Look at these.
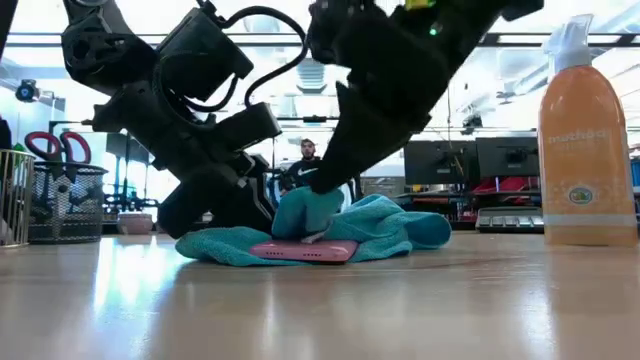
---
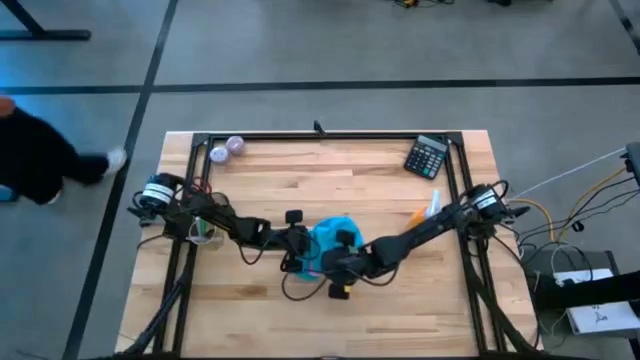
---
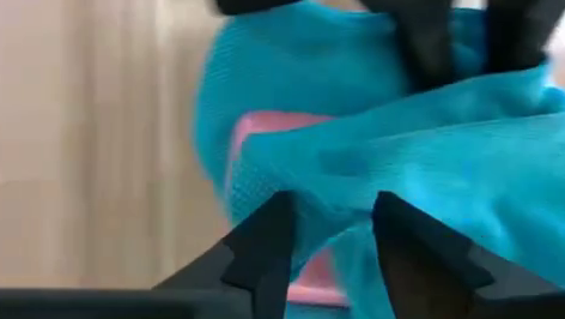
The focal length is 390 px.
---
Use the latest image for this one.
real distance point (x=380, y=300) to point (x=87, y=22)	176 millimetres
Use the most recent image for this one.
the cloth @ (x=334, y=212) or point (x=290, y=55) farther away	point (x=290, y=55)
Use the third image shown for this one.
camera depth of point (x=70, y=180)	164 millimetres
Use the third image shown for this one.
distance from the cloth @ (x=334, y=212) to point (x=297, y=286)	33 millimetres
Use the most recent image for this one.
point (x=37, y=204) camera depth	160 millimetres
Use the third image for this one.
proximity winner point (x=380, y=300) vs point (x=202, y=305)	point (x=202, y=305)
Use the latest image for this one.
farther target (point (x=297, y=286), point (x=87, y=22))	point (x=87, y=22)
